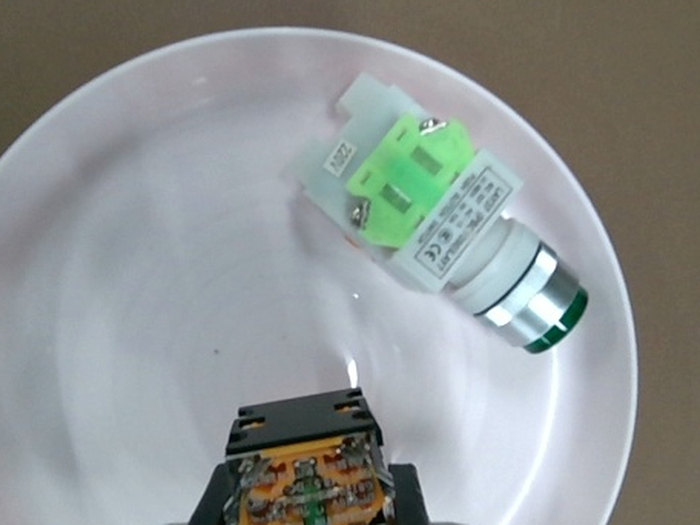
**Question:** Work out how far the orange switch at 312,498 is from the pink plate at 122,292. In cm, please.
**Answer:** 7.7 cm

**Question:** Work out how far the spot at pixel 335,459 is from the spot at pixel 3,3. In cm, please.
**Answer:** 14.7 cm

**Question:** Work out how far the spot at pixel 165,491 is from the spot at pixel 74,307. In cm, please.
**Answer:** 5.6 cm

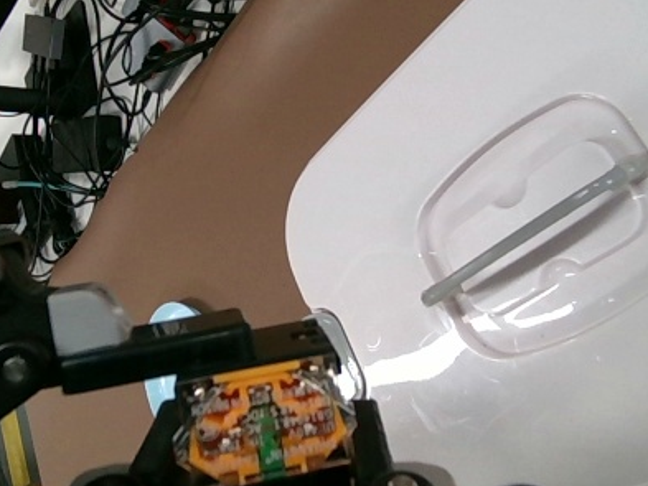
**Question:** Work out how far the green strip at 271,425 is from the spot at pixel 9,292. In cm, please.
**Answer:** 6.3 cm

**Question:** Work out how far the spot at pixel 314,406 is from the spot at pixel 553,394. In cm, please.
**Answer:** 20.0 cm

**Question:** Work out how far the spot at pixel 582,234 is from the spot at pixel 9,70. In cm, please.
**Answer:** 123.2 cm

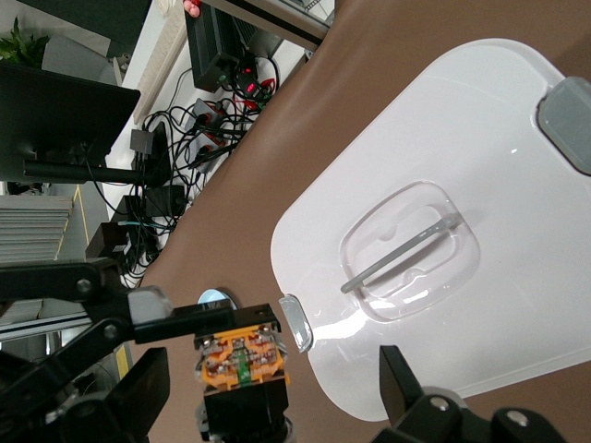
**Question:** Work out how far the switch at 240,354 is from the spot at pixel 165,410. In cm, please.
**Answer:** 107.2 cm

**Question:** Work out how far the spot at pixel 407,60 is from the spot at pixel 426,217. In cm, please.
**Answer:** 27.5 cm

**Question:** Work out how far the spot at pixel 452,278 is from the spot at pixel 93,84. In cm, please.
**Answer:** 81.3 cm

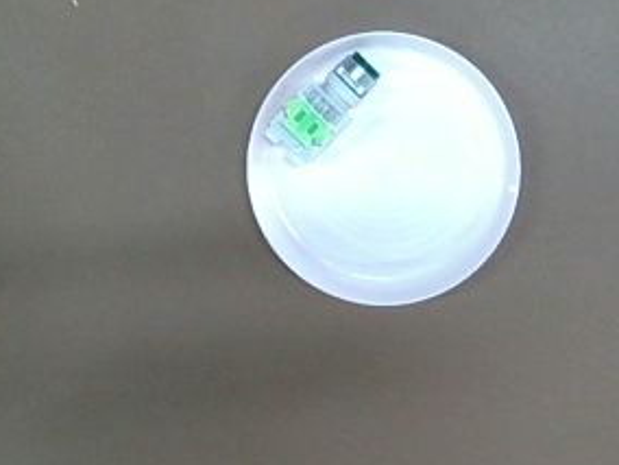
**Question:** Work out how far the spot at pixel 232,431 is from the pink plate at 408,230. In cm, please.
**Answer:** 19.3 cm

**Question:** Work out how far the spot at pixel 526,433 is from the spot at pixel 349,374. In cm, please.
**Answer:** 13.3 cm

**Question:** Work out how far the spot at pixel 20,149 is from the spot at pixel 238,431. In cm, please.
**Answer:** 24.9 cm

